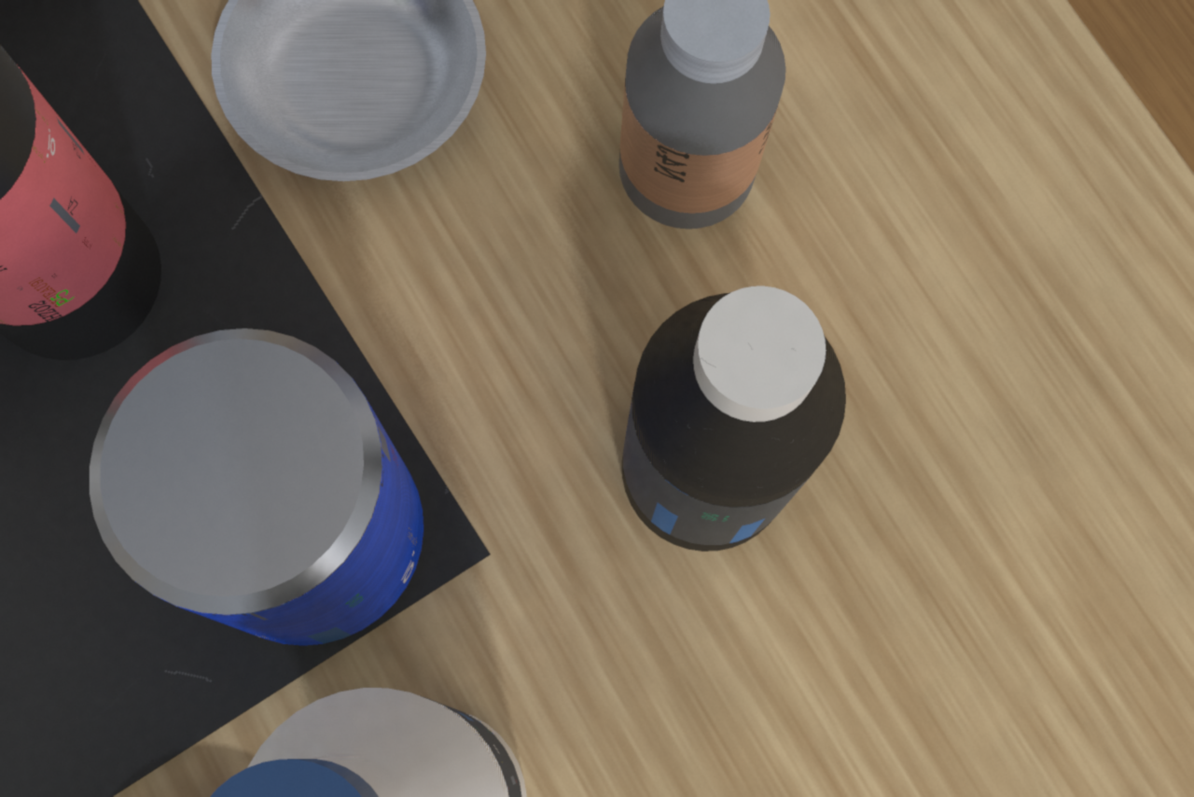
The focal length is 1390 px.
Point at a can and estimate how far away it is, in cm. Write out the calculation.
Location: (256, 489)
Opposite edges: (212, 619), (313, 346)
Size in pixels = sqrt((313 - 212)**2 + (619 - 346)**2) = 291 px
Actual size ~ 7.3 cm
Depth = focal length * actual size / size in pixels = 1390 * 7.3 / 291 = 34.9 cm
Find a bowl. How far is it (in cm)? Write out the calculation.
Location: (347, 80)
Opposite edges: (215, 90), (478, 90)
Size in pixels = 478 - 215 = 263 px
Actual size ~ 9.0 cm
Depth = focal length * actual size / size in pixels = 1390 * 9.0 / 263 = 47.6 cm
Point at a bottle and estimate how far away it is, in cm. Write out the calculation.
Location: (699, 108)
Opposite edges: (623, 106), (773, 118)
Size in pixels = sqrt((773 - 623)**2 + (118 - 106)**2) = 150 px
Actual size ~ 4.6 cm
Depth = focal length * actual size / size in pixels = 1390 * 4.6 / 150 = 42.6 cm
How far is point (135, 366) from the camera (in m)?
0.469
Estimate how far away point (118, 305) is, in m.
0.450
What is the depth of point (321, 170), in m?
0.470
